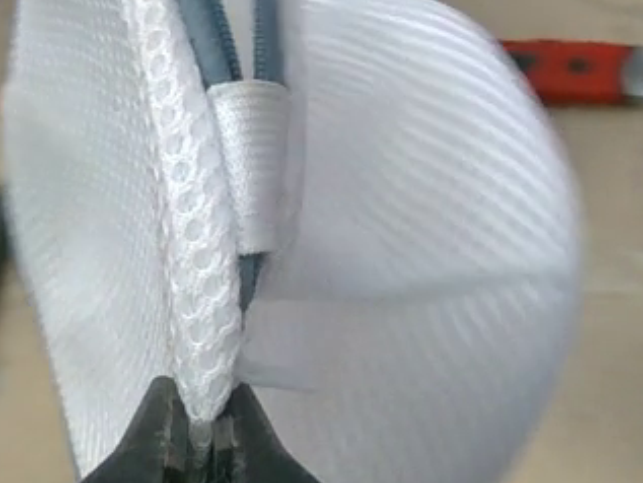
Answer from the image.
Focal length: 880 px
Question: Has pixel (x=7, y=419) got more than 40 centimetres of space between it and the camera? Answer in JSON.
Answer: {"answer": true}

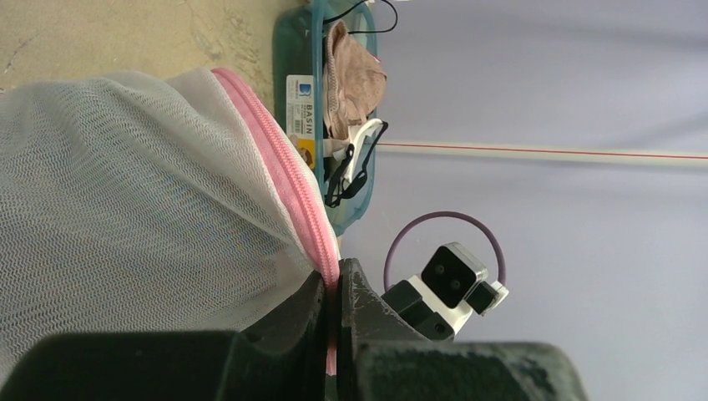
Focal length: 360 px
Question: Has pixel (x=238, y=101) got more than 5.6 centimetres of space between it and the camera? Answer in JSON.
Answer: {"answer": true}

